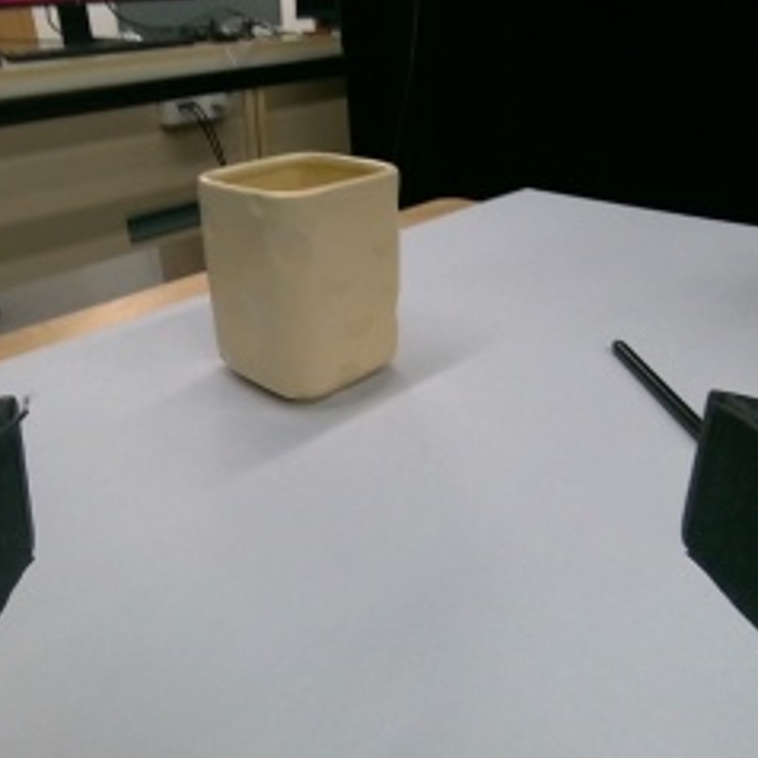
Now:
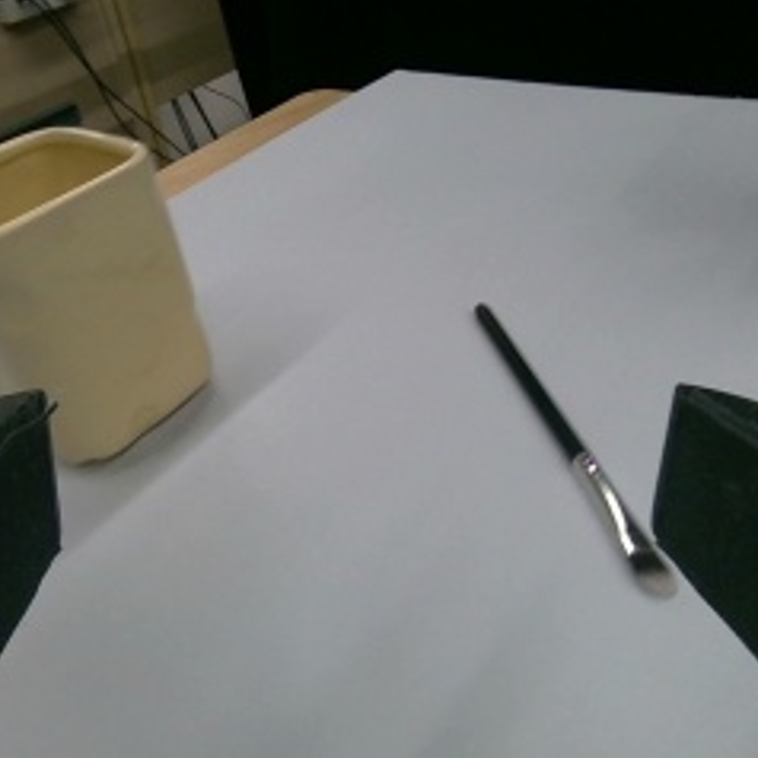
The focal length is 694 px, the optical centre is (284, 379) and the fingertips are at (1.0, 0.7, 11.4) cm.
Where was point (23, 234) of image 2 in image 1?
[319, 198]
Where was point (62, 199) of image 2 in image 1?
[345, 183]
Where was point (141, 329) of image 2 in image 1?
[364, 298]
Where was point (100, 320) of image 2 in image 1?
[342, 279]
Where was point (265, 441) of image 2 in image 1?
[441, 406]
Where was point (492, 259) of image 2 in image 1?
[621, 316]
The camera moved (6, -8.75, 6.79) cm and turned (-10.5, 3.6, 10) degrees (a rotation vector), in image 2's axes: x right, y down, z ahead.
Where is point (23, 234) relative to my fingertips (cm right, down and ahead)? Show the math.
In image 1: (319, 198)
Lens distortion: small
With the camera's turn undone = (319, 198) rotated by (10.5, -3.6, -10) degrees = (231, 54)
Disparity in x = 231 - 23 = 208 px
Pixels from centre = 231 - 284 = -53 px
Depth = (focal length * move right - pixels from centre * move ahead) / disparity = (694 * 6 - (-53) * 6.79) / 208 = (4164 - (-359.87)) / 208 = 4523.87 / 208 = 21.7 cm
Right of the camera = (x - centre x) * depth / focal length = (23 - 284) * 21.7 / 694 = -8.2 cm
Down from the camera = (y - centre y) * depth / focal length = (234 - 379) * 21.7 / 694 = -4.5 cm
Offset = (right, down, depth) - fingertips = (-8.2, -4.5, 21.7) - (1.0, 0.7, 11.4) = (-9.2, -5.2, 10.3) cm
Between the fingers? no
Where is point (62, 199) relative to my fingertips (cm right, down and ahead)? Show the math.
In image 1: (345, 183)
Lens distortion: small
With the camera's turn undone = (345, 183) rotated by (10.5, -3.6, -10) degrees = (255, 33)
Disparity in x = 255 - 62 = 193 px
Pixels from centre = 255 - 284 = -29 px
Depth = (focal length * move right - pixels from centre * move ahead) / disparity = (694 * 6 - (-29) * 6.79) / 193 = (4164 - (-196.91)) / 193 = 4360.91 / 193 = 22.6 cm
Right of the camera = (x - centre x) * depth / focal length = (62 - 284) * 22.6 / 694 = -7.2 cm
Down from the camera = (y - centre y) * depth / focal length = (199 - 379) * 22.6 / 694 = -5.9 cm
Offset = (right, down, depth) - fingertips = (-7.2, -5.9, 22.6) - (1.0, 0.7, 11.4) = (-8.2, -6.6, 11.2) cm
Between the fingers? no
